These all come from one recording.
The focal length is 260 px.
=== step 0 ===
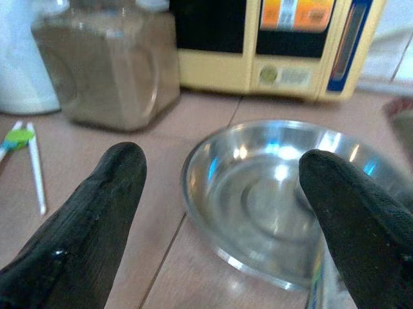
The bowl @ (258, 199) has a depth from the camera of 21 cm.
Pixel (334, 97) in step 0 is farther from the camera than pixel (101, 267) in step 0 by 24 cm.
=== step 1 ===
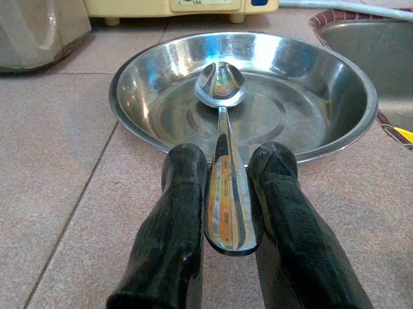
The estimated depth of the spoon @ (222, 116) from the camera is 18 cm.
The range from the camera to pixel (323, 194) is 14 cm.
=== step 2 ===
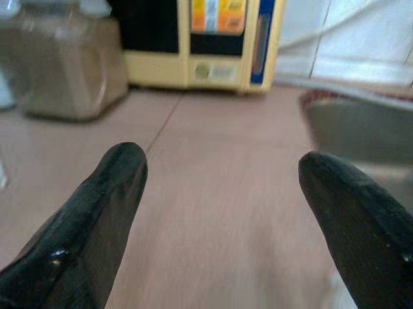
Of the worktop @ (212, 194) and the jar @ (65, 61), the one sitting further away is the jar.
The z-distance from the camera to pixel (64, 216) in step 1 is 13 cm.
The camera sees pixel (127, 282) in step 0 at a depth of 16 cm.
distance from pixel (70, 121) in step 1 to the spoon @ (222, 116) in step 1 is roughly 11 cm
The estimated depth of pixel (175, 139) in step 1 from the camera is 17 cm.
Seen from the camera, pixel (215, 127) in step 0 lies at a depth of 30 cm.
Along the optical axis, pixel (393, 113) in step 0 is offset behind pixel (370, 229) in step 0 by 27 cm.
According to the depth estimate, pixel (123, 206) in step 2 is 8 cm from the camera.
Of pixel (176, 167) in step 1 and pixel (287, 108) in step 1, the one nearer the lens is pixel (176, 167) in step 1.
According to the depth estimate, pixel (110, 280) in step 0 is 7 cm from the camera.
